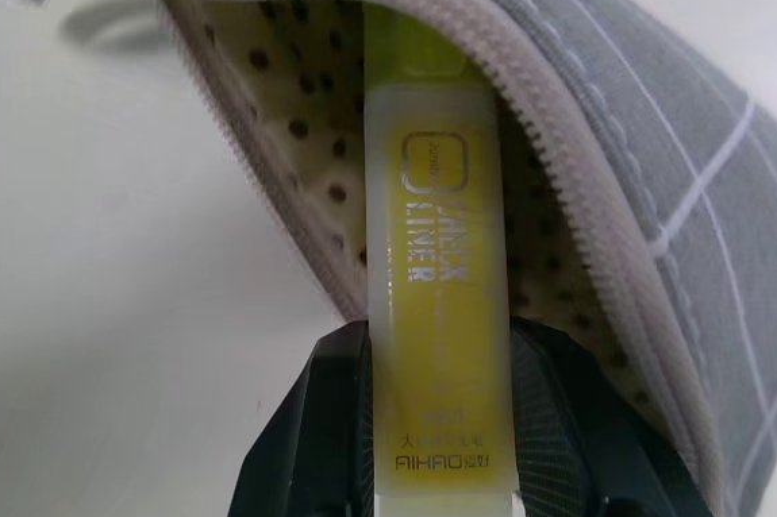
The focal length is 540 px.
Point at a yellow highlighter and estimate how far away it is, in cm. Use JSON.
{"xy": [437, 278], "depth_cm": 8.9}
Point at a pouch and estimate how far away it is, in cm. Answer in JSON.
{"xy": [666, 199], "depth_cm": 7.4}
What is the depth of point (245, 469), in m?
0.064
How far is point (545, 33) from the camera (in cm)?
6.5
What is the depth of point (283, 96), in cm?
10.3
